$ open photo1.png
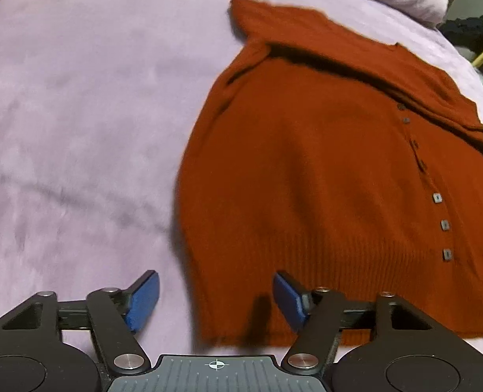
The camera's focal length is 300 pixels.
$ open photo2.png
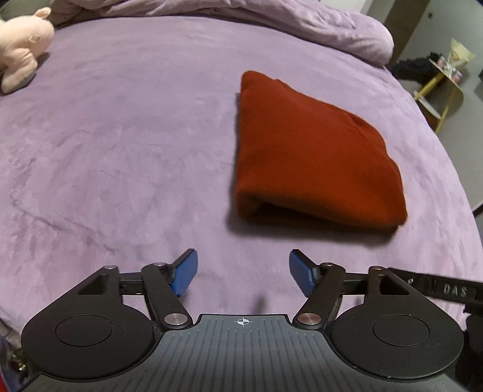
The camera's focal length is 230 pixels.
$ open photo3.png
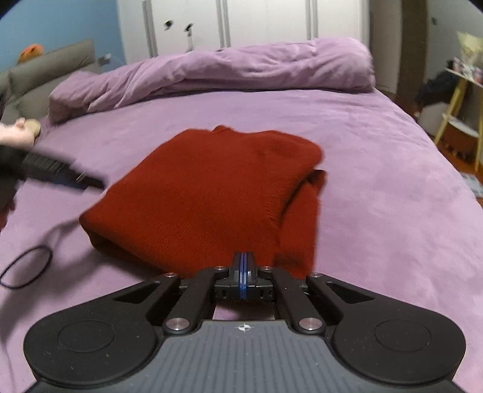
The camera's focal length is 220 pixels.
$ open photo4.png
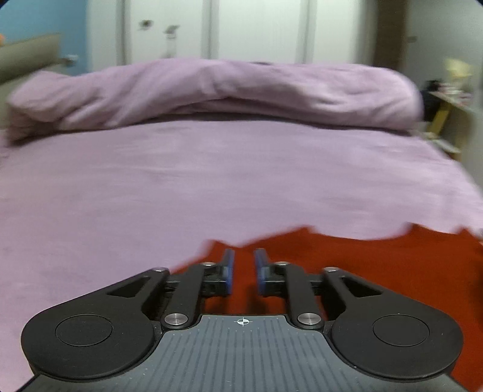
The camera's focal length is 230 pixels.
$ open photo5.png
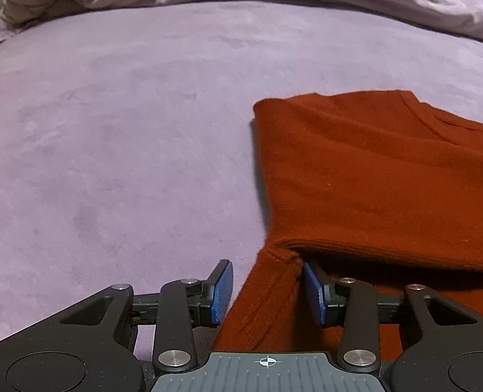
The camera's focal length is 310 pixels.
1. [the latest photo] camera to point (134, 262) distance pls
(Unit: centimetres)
About 18.2 cm
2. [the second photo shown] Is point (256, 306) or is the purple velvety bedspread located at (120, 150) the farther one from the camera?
The purple velvety bedspread located at (120, 150)
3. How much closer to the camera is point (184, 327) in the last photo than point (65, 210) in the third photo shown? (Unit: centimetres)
21.9 cm
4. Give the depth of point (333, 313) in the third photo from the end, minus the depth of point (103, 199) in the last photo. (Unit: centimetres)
-15.4 cm
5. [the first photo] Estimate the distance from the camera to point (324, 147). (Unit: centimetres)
About 23.7 cm
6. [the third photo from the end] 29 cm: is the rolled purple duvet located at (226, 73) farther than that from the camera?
Yes
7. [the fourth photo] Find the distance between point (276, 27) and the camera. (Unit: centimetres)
About 142.3 cm
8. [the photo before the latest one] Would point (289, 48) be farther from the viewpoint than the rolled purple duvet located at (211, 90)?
Yes
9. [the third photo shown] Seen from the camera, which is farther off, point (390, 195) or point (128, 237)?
Point (390, 195)
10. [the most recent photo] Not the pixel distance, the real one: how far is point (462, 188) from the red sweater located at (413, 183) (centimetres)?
About 3.9 cm
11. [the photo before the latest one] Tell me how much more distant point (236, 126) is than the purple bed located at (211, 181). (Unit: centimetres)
About 20.1 cm
